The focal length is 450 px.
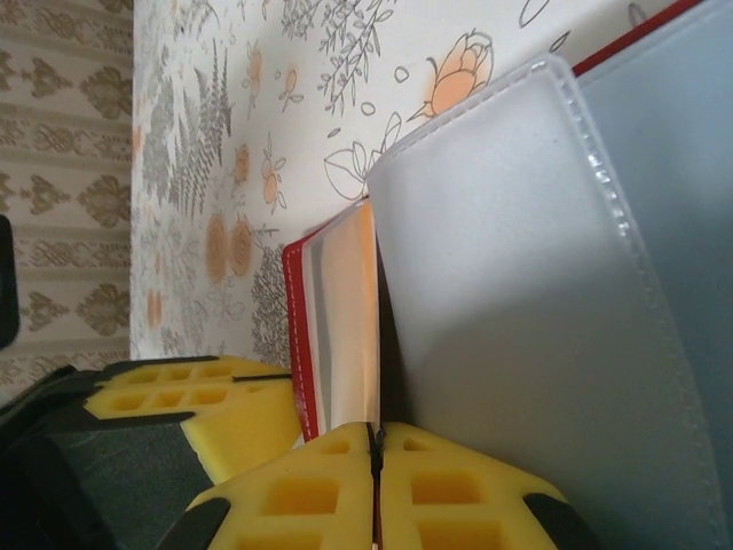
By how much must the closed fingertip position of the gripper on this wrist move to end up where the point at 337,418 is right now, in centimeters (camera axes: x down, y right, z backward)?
(0.3, -1.0, -2.6)

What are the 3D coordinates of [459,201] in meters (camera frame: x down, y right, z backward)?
(-0.013, 0.016, -0.078)

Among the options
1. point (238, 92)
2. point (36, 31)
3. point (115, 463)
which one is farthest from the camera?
point (36, 31)

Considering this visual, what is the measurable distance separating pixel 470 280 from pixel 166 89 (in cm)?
37.5

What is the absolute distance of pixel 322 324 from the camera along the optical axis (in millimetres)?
127

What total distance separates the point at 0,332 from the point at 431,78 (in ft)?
0.493

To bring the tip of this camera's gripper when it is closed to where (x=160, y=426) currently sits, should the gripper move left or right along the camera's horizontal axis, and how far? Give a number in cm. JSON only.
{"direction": "left", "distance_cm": 5.7}

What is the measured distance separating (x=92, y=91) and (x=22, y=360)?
34.6 cm

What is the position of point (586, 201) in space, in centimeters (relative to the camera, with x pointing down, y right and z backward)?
(-1.0, 3.1, -6.3)

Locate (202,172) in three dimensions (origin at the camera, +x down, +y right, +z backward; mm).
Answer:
(-63, -103, -273)

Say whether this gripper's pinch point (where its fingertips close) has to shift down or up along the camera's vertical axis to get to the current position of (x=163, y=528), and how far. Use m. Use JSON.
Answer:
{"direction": "down", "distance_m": 0.036}

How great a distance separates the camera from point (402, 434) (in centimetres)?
8.3

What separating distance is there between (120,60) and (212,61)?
440mm

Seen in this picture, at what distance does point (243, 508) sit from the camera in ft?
0.198

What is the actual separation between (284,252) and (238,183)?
0.080m

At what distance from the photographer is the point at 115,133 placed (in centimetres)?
58.4

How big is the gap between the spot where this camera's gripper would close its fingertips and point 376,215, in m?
0.048

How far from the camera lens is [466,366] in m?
0.078

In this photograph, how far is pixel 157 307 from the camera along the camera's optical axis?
0.391 metres

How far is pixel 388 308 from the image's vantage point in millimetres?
97

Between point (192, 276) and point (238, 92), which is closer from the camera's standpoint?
point (238, 92)

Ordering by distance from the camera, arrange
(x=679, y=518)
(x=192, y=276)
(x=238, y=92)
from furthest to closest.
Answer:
(x=192, y=276) → (x=238, y=92) → (x=679, y=518)

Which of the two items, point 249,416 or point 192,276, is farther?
point 192,276

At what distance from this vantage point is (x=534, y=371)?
2.72 inches

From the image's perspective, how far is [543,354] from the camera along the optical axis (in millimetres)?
68

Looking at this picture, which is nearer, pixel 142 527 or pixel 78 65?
pixel 142 527

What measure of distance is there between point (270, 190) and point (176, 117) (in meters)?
0.198
